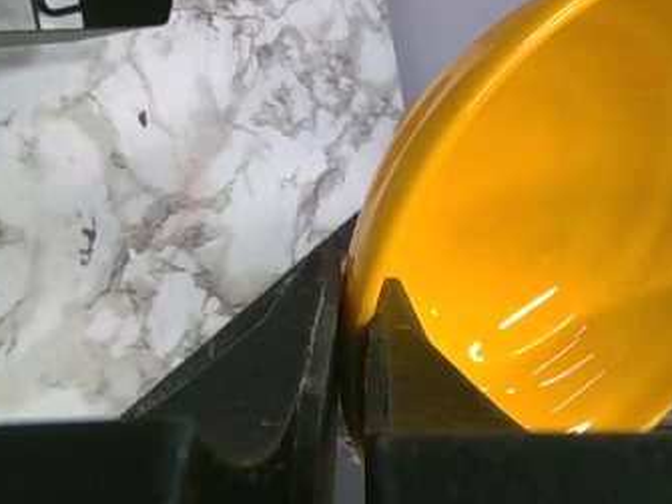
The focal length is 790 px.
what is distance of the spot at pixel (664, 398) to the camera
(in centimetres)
~19.2 centimetres
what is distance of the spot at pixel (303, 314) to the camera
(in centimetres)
~11.8 centimetres
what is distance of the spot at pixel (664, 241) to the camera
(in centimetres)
~19.1 centimetres
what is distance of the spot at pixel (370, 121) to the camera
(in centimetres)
~76.2 centimetres
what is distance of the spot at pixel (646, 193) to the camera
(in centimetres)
~18.7 centimetres
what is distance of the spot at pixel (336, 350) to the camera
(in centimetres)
~10.4 centimetres
